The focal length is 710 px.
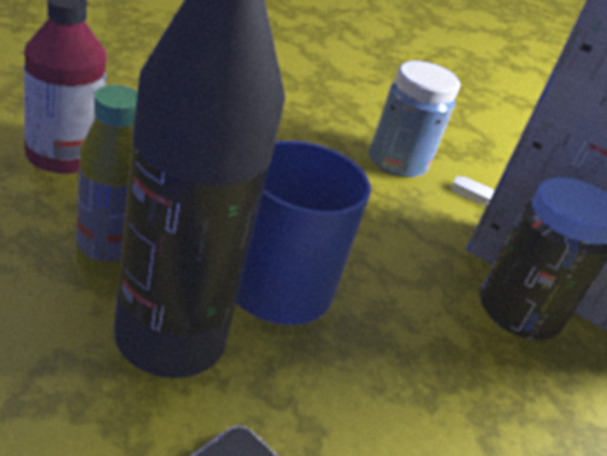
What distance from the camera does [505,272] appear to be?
1.764 ft

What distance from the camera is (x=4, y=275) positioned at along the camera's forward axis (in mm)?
475

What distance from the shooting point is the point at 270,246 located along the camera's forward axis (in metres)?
0.47

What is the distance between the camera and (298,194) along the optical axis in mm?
535

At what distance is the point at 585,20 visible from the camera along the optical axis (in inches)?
19.82

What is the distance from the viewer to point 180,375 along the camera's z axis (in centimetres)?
44.3

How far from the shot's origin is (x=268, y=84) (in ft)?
1.13

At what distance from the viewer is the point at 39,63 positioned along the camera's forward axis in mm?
522

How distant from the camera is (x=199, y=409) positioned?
1.410ft
